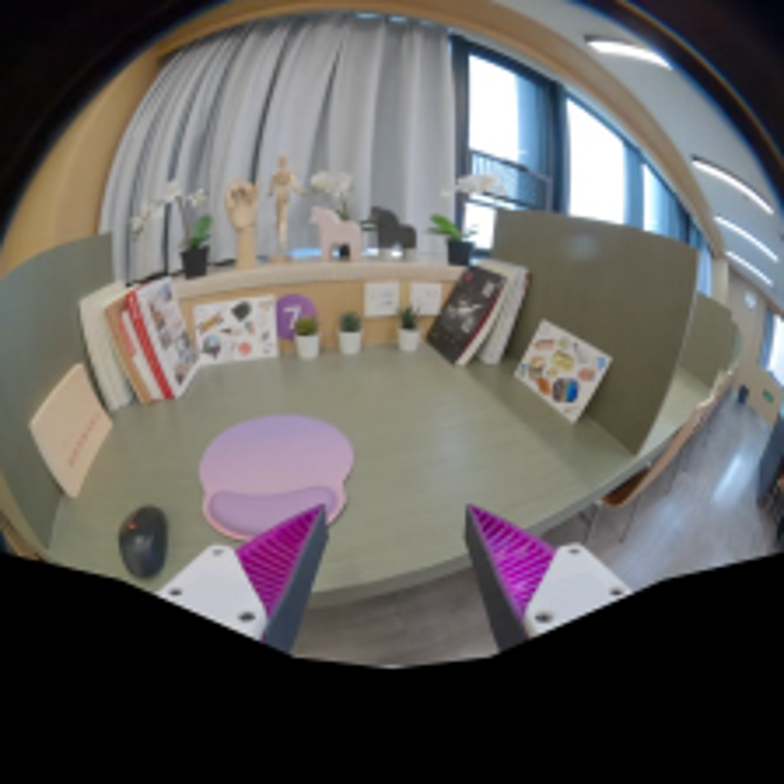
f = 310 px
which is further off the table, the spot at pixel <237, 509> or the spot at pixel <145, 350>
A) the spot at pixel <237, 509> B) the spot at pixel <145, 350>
B

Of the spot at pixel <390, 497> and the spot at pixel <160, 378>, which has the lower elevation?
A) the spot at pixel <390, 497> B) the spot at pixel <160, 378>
A

